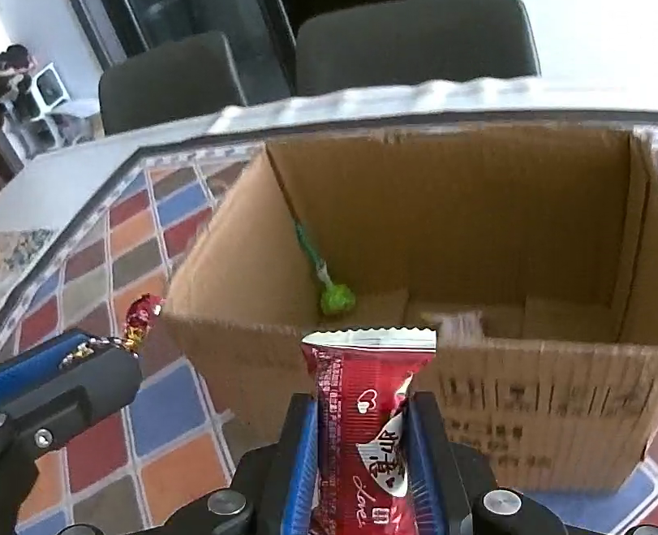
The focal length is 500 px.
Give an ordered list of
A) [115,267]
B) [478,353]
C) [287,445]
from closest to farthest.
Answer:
1. [287,445]
2. [478,353]
3. [115,267]

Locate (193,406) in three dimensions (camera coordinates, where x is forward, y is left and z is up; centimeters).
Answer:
(38.0, 10.9, -11.0)

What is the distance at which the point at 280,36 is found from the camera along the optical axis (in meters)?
1.601

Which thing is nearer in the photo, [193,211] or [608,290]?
[608,290]

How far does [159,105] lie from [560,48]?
3.513 ft

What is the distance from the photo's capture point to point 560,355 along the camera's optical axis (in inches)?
5.93

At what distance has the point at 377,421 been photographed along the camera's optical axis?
10.9cm

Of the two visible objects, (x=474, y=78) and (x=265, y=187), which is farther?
(x=474, y=78)

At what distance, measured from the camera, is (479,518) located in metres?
0.070

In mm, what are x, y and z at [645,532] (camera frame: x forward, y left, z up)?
(60, -50, -43)

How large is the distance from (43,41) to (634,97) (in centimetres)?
223.3

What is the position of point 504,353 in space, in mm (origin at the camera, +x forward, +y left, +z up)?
(160, -59, -29)

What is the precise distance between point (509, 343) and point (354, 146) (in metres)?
0.175

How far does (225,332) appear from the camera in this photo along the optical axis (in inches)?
8.29

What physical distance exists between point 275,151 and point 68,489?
1.054ft

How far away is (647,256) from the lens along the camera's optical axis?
0.719 ft

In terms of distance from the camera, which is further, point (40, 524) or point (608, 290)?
point (40, 524)

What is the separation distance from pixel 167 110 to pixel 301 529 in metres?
1.018

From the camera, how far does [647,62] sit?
3.701ft

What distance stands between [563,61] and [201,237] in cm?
134.8

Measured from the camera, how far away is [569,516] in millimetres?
234

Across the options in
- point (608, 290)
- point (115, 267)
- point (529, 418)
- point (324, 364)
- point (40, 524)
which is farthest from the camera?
point (115, 267)

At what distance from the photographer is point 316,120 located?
685mm
